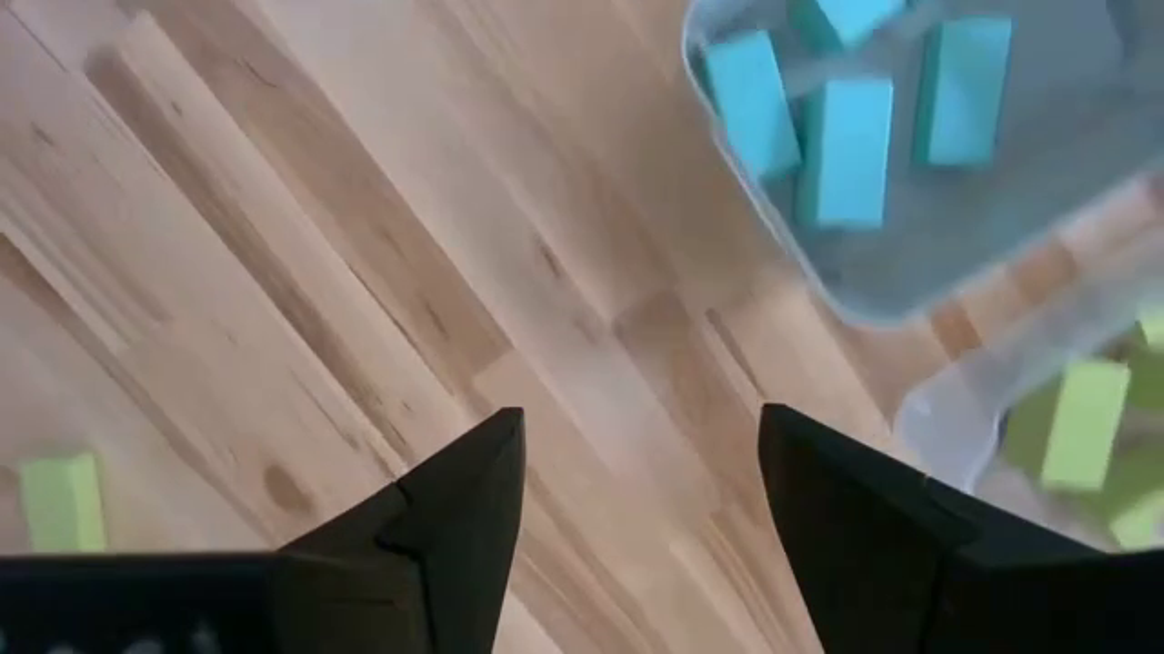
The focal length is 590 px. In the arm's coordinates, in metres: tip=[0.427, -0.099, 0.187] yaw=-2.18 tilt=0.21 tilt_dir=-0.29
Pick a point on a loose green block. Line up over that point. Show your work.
Loose green block: pixel (59, 504)
Going straight down, the gripper lands at: (639, 304)
Error right in the picture ≈ -0.308 m
Error up in the picture ≈ -0.108 m
Picture right, in the arm's axes = (cos(yaw), sin(yaw)) = (cos(-2.18), sin(-2.18)) = (-0.572, -0.820)
Picture up, in the arm's axes = (-sin(yaw), cos(yaw)) = (0.820, -0.572)
Move = error right × picture right + error up × picture up = -0.308 × (-0.572, -0.820) + (-0.108) × (0.820, -0.572) = (0.088, 0.314) m
Target = tip + move = (0.427, -0.099) + (0.088, 0.314) = (0.515, 0.215) m
Distance to move = √(0.088² + 0.314²) = 0.326 m
Already lined up (within 0.02 m)? 0.326 ≥ 0.02, so no
